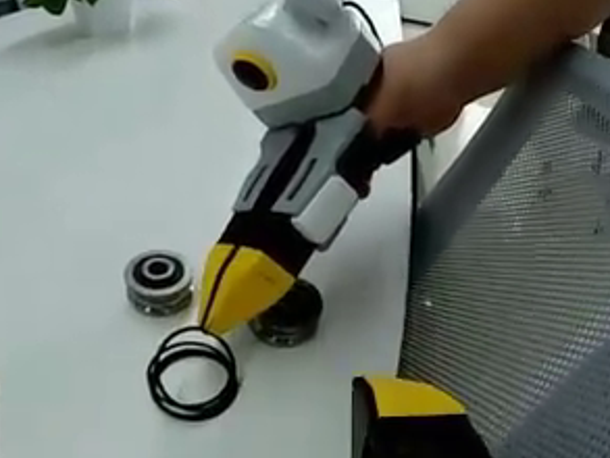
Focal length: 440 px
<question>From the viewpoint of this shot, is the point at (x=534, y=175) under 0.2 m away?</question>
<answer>No.</answer>
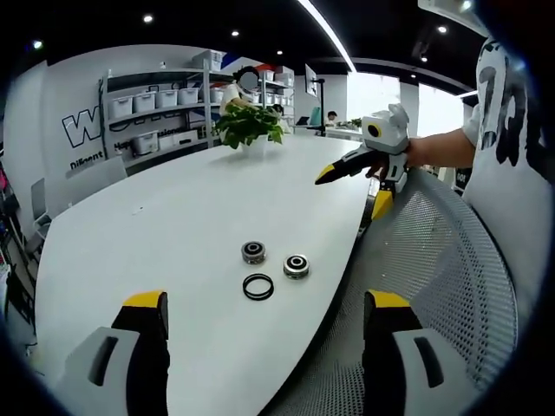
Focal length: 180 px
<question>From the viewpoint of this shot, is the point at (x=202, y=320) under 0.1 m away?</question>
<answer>No.</answer>
